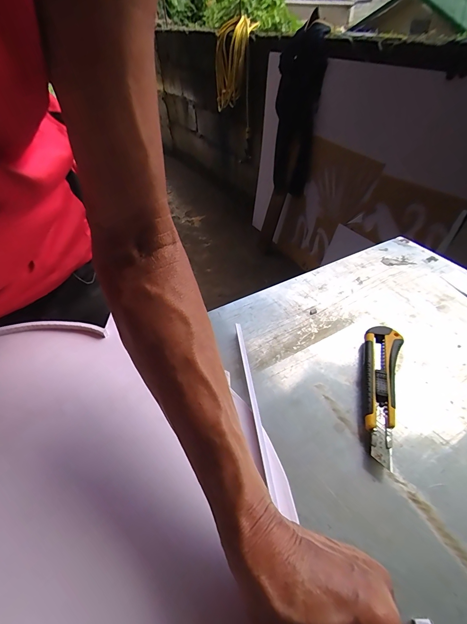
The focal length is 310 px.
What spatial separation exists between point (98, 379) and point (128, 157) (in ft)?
0.796

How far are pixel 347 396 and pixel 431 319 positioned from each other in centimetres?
18.5

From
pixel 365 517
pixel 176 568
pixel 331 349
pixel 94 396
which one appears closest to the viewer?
pixel 176 568

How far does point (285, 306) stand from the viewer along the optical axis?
0.448 meters

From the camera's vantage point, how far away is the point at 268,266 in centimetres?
211.5

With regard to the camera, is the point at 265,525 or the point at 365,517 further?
the point at 365,517

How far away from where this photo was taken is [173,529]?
0.835 feet

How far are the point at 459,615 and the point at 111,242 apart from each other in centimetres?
37.2

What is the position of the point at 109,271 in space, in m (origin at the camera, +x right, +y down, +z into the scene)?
(-0.103, -0.034, 0.258)

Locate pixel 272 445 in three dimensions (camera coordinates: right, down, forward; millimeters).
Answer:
(38, 129, 303)

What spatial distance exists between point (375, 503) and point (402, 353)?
17.7 cm

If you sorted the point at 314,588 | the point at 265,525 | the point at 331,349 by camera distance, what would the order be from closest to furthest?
the point at 314,588 → the point at 265,525 → the point at 331,349

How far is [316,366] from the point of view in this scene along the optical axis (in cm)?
37.5

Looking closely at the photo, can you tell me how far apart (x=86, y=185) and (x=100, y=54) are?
8.9cm

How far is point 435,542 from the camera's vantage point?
25.0cm

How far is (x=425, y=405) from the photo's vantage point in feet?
1.088

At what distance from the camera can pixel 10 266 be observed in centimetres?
33.7

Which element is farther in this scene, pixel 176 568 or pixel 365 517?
pixel 365 517

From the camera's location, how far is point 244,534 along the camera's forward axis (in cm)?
19.1

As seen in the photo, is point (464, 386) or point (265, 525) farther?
point (464, 386)

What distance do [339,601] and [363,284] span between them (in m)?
0.396

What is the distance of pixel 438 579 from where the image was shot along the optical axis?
0.765 feet

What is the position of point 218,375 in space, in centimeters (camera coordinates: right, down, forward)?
(-1.1, 5.0, 24.4)
